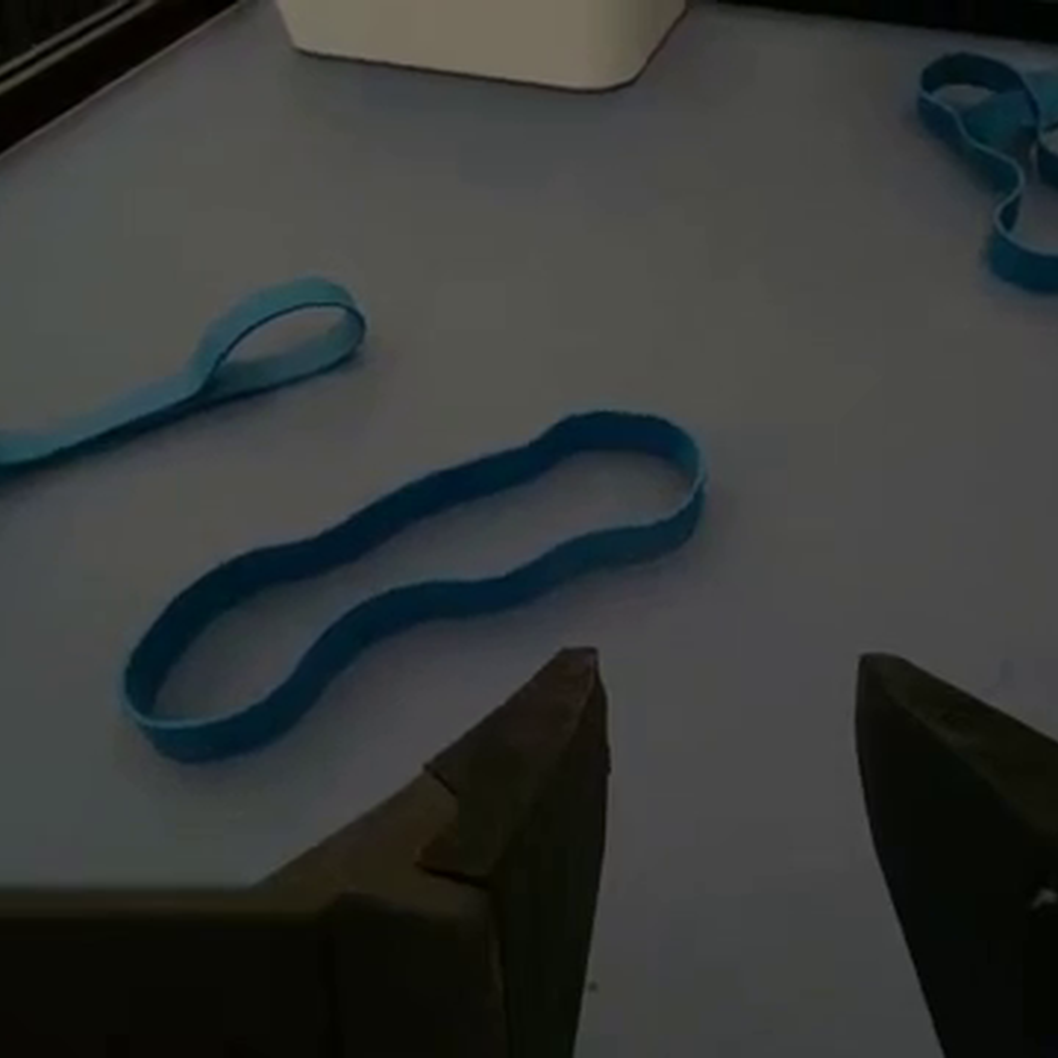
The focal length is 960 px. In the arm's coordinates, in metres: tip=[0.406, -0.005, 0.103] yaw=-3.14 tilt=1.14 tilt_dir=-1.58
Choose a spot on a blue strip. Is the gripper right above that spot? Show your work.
Blue strip: at (598, 430)
Spot straight below the gripper: (691, 1011)
Error right in the image ≈ -0.025 m
Error up in the image ≈ 0.153 m
Image right, in the arm's axes = (cos(yaw), sin(yaw)) = (cos(-3.14), sin(-3.14)) = (-1.000, -0.002)
Image up, in the arm's axes = (-sin(yaw), cos(yaw)) = (0.002, -1.000)
Move = error right × image right + error up × image up = -0.025 × (-1.000, -0.002) + 0.153 × (0.002, -1.000) = (0.025, -0.153) m
Target = tip + move = (0.406, -0.005) + (0.025, -0.153) = (0.431, -0.158) m
Distance to move = √(0.025² + (-0.153)²) = 0.155 m
Lined up (within 0.02 m)? 0.155 ≥ 0.02, so no
